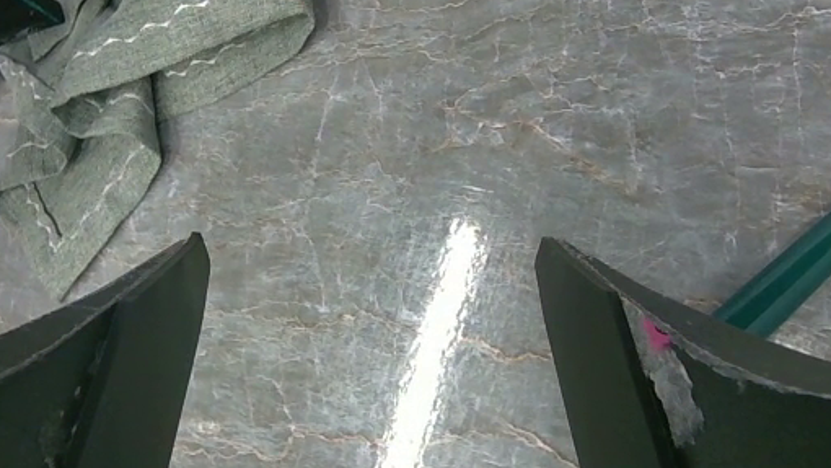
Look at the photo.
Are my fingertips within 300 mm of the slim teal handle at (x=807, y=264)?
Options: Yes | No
Yes
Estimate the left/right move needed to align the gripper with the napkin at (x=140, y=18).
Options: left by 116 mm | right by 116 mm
left by 116 mm
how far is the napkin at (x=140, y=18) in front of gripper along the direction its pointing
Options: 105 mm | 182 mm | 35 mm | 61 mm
182 mm
